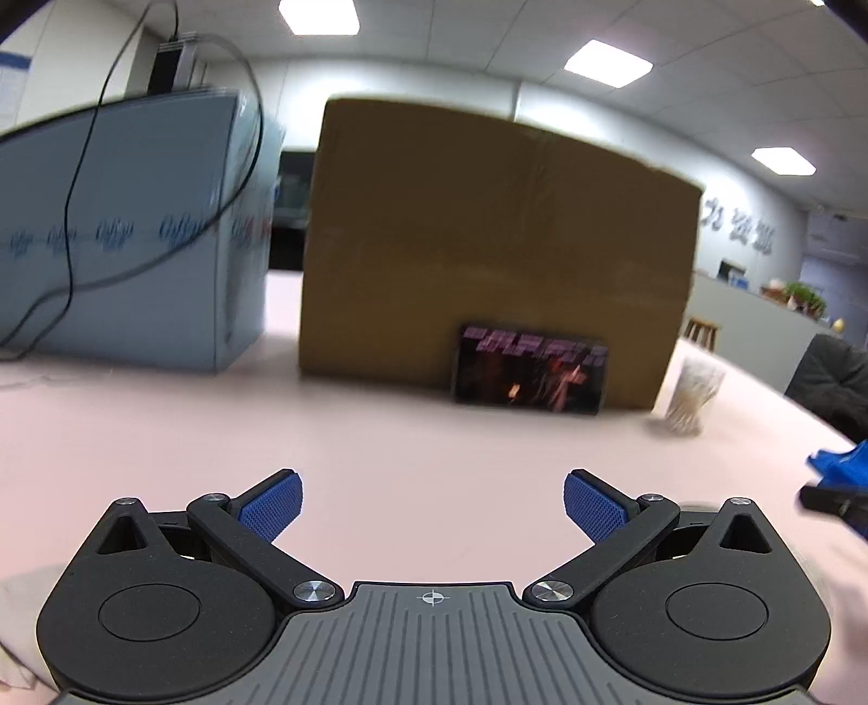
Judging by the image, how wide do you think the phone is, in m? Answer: 0.073 metres.
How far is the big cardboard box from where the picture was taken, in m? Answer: 0.359 metres.
